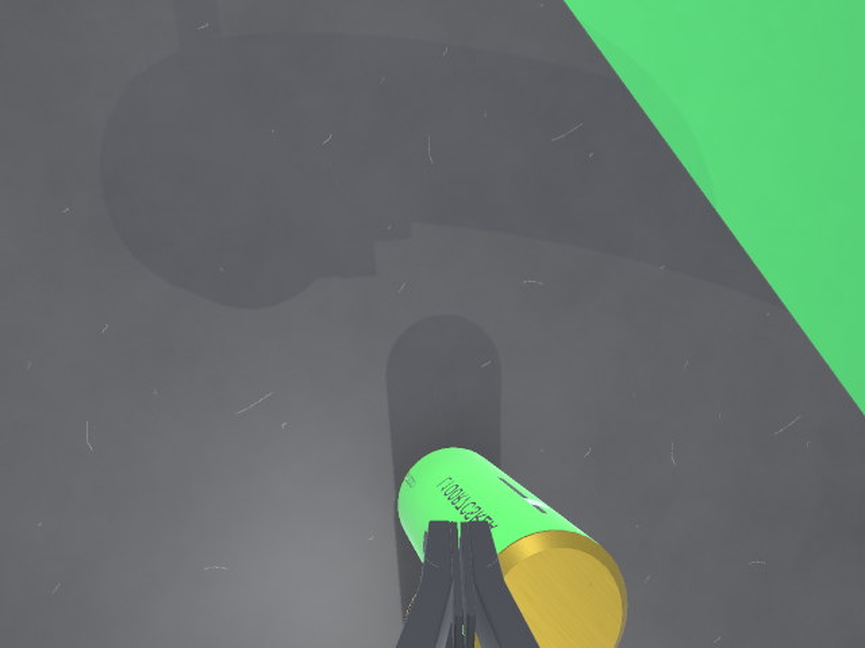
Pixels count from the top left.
Say whether the arm needs to shift left or right to align with the point at column 564, row 255.
right
What is the two-direction offset between the gripper axis and the can seen at column 529, row 544, in mm? Use signs: + is right and up.
[23, -22]
What's the approach distance from the fingertips to the point at column 303, row 434, in mm?
138
How far do I shift left or right to line up with the point at column 303, row 434, in mm? Positive means right.
-66
How should I move — left/right, up/down — so the gripper aims at the point at column 603, row 154, in mm? Positive means right and up.
[83, 68]
How far does the hand have to reach forward to get level with the can seen at column 529, row 544, in mm?
25
camera image wise should i go up or down to be aiming at the point at column 564, row 255
up
